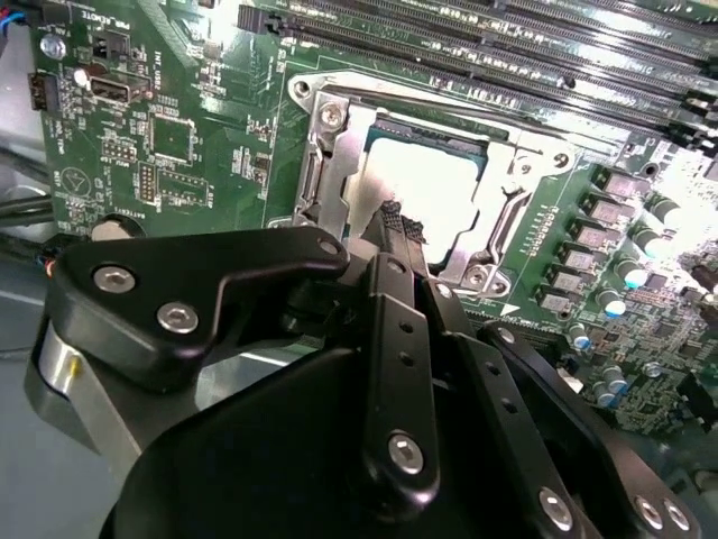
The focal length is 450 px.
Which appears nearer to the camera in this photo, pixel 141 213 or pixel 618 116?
pixel 618 116

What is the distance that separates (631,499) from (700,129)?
0.120 meters

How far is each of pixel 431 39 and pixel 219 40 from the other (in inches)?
2.76

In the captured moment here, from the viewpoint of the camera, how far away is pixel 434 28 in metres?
0.137

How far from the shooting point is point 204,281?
8.2 cm

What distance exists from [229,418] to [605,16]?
5.95 inches

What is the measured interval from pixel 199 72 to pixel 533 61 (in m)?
0.112

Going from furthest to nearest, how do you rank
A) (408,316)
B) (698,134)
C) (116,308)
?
(698,134)
(408,316)
(116,308)

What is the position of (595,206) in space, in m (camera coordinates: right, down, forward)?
(0.085, -0.022, 0.158)

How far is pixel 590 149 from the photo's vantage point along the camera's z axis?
0.506ft

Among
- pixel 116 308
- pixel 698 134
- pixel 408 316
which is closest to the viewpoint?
pixel 116 308

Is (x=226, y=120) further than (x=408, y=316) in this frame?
Yes

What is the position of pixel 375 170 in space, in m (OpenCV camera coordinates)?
(0.006, -0.034, 0.158)

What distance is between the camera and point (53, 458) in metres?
0.149

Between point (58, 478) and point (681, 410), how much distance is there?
25.9 centimetres

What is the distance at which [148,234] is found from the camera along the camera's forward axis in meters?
0.189

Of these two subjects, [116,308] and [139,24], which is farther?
[139,24]

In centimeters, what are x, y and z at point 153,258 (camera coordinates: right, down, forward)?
(-3.7, -0.2, 8.1)

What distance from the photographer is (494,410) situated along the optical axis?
0.260ft

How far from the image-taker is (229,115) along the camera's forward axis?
16.0cm

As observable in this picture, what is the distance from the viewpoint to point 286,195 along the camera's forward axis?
17.4cm

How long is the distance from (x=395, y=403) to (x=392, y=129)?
107 millimetres

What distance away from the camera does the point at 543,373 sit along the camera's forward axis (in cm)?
10.8
